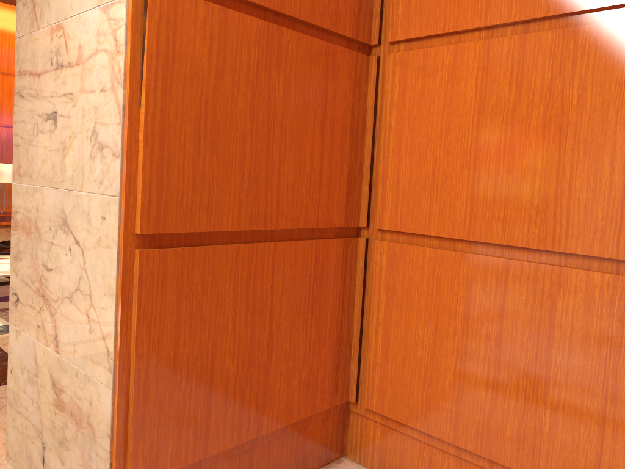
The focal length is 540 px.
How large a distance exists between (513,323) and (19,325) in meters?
1.95

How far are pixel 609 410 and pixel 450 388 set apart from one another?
0.57 m

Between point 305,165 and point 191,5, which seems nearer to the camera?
point 191,5

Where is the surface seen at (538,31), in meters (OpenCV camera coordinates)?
(0.79, -0.64, 1.90)

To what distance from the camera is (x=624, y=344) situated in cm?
170

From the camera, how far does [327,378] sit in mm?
2346

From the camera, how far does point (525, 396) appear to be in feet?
6.27

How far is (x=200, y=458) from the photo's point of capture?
188 cm

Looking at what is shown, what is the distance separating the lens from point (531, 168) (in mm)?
1894

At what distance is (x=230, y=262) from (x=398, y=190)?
0.80 meters

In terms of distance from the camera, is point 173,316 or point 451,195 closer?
point 173,316

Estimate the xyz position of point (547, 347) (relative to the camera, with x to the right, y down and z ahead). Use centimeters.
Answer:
(81, 46, 186)

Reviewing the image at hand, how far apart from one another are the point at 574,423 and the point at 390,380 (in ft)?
2.42

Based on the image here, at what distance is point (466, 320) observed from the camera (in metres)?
2.07

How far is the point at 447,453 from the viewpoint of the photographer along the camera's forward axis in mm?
2158

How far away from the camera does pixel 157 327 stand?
1.71 metres

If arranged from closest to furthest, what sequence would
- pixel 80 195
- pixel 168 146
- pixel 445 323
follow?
pixel 168 146, pixel 80 195, pixel 445 323

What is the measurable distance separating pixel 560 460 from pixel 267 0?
1.89m

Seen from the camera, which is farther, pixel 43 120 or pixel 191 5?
pixel 43 120

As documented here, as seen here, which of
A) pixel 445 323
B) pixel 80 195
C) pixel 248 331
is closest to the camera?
pixel 80 195

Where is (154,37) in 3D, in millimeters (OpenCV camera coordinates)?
(-474, -527, 1625)

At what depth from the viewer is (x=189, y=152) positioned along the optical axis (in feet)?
5.73

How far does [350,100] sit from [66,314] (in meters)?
1.38
